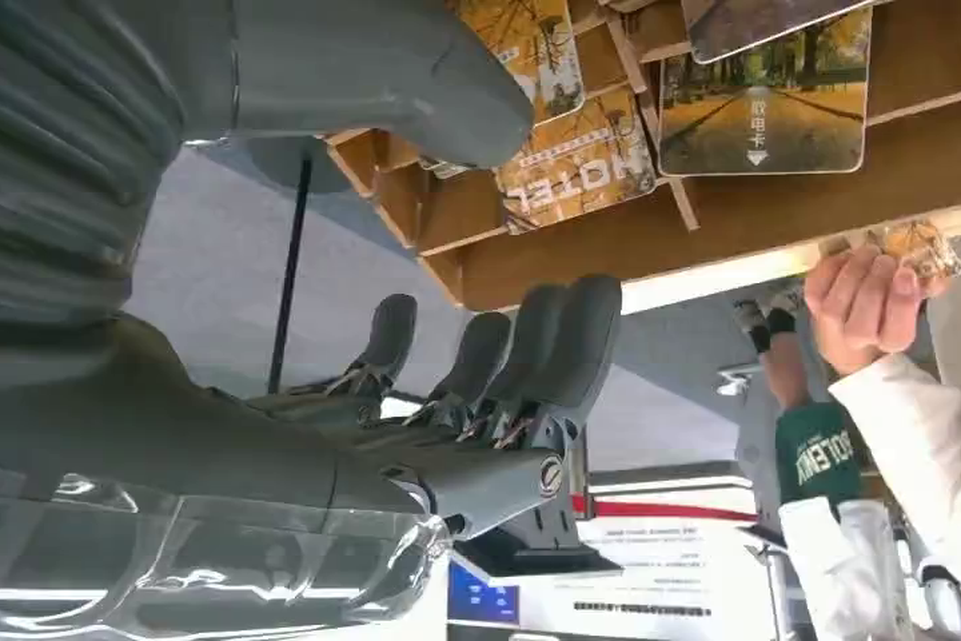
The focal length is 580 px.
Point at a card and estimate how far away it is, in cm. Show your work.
Location: (765, 107)
Endpoints: (661, 94), (866, 90)
Size in the image = √((866 − 661)² + (94 − 90)²) = 205 px
True size ≈ 5.4 cm
Depth = focal length × true size / size in the image = 580 × 5.4 / 205 = 15.3 cm
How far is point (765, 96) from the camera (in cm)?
15.9
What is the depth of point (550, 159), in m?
0.191
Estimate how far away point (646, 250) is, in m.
0.204
